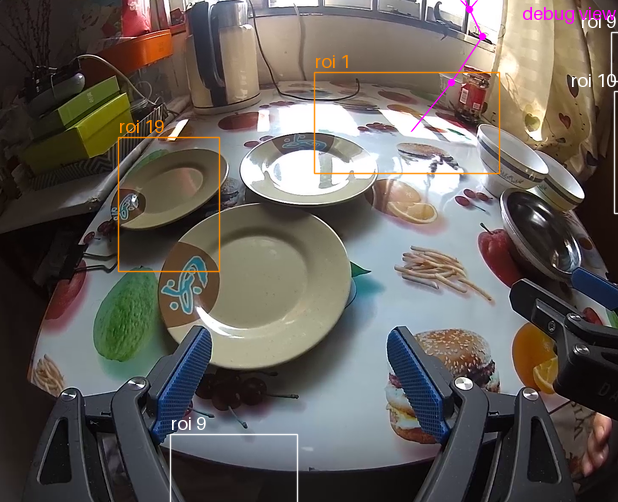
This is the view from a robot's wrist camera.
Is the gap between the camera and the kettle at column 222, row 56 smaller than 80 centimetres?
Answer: Yes
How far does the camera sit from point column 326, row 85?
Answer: About 56.6 centimetres
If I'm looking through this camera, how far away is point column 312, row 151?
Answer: About 30.6 centimetres
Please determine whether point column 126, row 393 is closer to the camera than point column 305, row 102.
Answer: Yes
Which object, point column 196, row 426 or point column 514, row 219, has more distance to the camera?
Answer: Point column 514, row 219
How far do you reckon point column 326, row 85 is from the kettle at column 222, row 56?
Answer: About 29.8 centimetres
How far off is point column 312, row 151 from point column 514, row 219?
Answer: About 25.8 centimetres
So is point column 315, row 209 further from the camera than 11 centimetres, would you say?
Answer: Yes
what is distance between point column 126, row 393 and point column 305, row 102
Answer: About 52.9 centimetres
